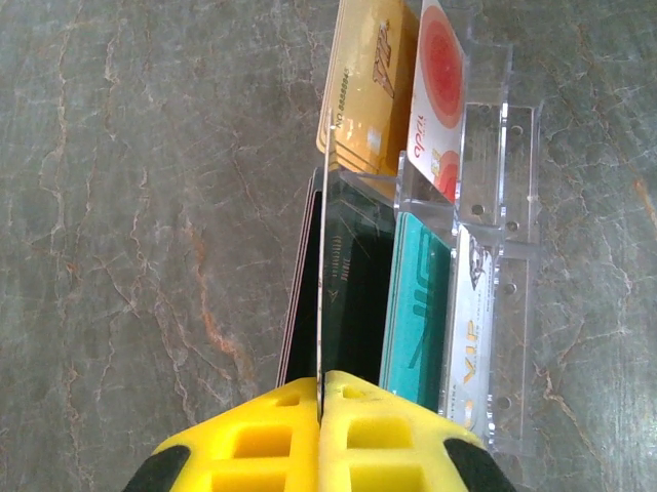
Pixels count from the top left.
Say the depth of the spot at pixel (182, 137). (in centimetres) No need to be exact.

approximately 28 centimetres

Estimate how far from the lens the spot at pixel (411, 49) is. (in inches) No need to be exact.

approximately 7 inches

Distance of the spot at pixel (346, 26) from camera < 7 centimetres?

no

